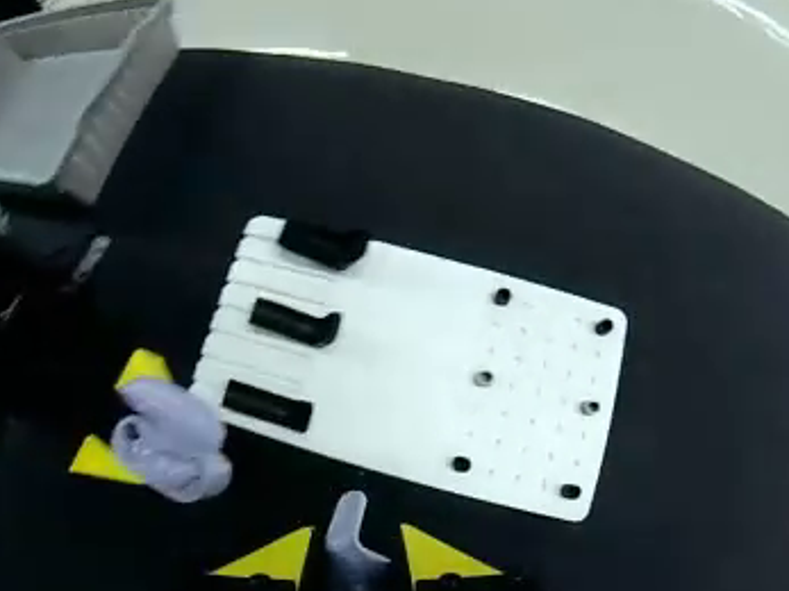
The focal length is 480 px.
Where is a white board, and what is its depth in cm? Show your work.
Position in the image: (437, 376)
Edges: (384, 471), (442, 261)
Apparent span = √((442 - 384)² + (471 - 261)²) = 218 px
Physical span ≈ 15.4 cm
Depth = focal length × physical span / apparent span = 480 × 15.4 / 218 = 33.9 cm
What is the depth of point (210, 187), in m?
0.372
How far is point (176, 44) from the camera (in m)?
0.404
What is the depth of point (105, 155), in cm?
37.1
